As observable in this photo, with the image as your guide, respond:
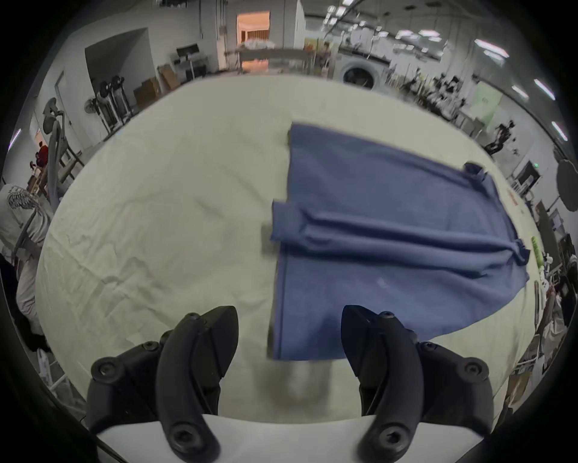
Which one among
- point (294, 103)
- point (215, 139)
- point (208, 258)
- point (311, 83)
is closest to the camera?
point (208, 258)

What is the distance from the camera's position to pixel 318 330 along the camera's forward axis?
0.376ft

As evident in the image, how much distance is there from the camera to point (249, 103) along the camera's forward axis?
12.46 inches

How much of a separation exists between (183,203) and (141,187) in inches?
3.61

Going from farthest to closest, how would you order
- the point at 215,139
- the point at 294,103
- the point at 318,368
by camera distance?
the point at 294,103, the point at 215,139, the point at 318,368

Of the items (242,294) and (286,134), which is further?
(286,134)

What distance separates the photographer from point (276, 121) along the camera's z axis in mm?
264

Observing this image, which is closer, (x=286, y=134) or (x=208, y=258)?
(x=208, y=258)

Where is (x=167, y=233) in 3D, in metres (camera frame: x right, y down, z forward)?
(-0.123, 0.002, 0.143)

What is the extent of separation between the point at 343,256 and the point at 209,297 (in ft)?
0.393

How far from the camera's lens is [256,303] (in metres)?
0.122

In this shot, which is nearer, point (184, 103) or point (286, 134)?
point (286, 134)

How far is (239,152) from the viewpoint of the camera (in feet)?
0.688

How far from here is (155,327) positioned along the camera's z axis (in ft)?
0.326

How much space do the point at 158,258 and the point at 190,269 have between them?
3.9 cm

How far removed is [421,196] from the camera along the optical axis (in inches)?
7.86

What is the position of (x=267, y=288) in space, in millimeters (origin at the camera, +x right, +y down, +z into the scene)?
(-17, 44, 129)

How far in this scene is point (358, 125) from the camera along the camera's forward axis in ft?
0.950

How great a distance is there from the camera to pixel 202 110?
0.301 meters

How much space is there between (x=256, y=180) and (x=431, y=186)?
27.8cm

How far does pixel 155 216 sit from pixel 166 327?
0.118 metres

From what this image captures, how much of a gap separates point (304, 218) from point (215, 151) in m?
0.169

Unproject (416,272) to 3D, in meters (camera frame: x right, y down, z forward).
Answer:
(0.135, 0.043, 0.145)
